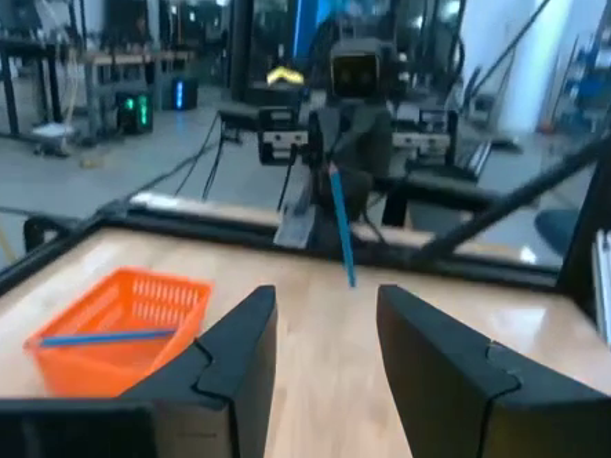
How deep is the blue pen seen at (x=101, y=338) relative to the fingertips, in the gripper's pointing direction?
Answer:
about 256 mm
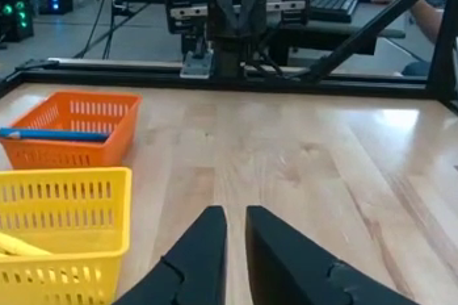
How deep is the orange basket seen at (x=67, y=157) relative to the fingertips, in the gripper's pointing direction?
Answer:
about 285 mm
